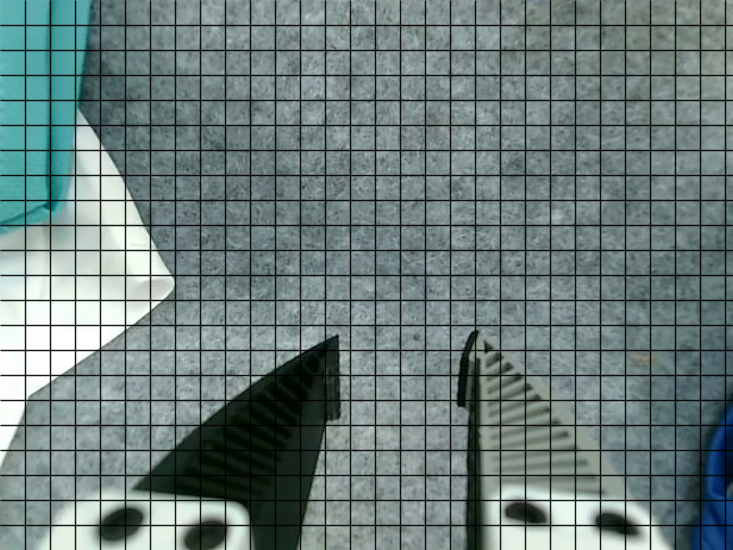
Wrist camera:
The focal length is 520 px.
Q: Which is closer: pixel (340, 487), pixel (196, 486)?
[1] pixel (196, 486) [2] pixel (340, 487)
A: 1
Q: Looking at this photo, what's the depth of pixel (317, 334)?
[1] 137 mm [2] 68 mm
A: 1
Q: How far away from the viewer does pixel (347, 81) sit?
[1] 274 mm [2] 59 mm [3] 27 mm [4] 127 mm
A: 4
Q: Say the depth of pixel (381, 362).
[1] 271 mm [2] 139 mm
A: 2
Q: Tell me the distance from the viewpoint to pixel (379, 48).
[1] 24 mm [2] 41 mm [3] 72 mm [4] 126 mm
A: 4
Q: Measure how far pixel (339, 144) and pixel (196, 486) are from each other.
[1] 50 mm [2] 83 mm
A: 2
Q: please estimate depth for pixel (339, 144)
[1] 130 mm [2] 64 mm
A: 1
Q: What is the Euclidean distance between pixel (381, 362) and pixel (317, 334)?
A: 19 mm.
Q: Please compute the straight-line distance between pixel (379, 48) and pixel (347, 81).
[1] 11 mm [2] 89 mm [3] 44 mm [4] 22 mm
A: 1
